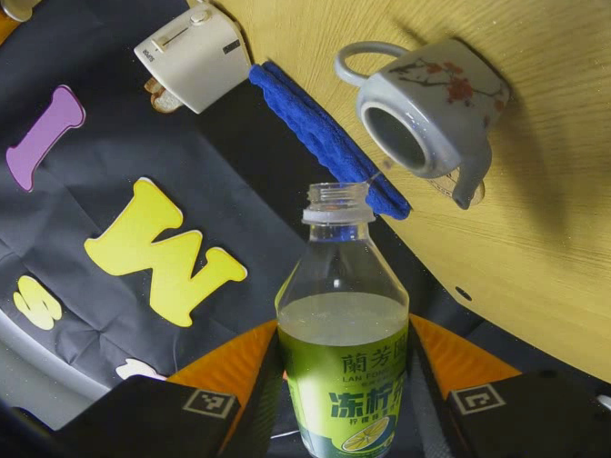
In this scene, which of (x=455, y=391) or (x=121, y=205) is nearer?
(x=455, y=391)

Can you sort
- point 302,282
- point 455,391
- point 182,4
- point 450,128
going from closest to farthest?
point 455,391, point 450,128, point 302,282, point 182,4

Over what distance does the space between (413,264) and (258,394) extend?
0.65 metres

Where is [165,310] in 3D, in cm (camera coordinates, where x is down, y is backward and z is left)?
(23.1, -63.1, 34.3)

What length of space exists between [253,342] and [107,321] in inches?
30.62

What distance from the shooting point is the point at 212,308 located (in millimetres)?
643

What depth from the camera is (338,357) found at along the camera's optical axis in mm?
98

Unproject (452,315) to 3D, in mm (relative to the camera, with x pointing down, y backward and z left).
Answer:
(290, -713, -402)

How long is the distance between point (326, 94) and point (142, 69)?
0.49 meters

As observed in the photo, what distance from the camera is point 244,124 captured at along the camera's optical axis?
53.9 cm

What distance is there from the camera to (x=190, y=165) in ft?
1.78

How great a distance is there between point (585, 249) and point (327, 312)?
187 millimetres

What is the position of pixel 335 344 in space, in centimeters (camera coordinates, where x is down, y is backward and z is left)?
(4.8, -9.8, -1.0)

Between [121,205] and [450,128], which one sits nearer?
[450,128]

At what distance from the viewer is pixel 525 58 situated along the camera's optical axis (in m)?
0.08

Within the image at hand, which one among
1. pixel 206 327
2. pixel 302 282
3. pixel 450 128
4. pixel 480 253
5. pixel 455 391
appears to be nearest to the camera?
pixel 455 391

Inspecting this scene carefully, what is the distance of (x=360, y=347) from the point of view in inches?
3.82

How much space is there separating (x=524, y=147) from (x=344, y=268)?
130 mm

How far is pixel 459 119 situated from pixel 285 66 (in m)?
0.32

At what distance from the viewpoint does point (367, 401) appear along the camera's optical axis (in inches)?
3.90

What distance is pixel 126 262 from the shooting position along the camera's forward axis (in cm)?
58.6

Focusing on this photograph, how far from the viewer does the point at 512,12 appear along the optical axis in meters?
0.06

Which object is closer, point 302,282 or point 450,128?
point 450,128
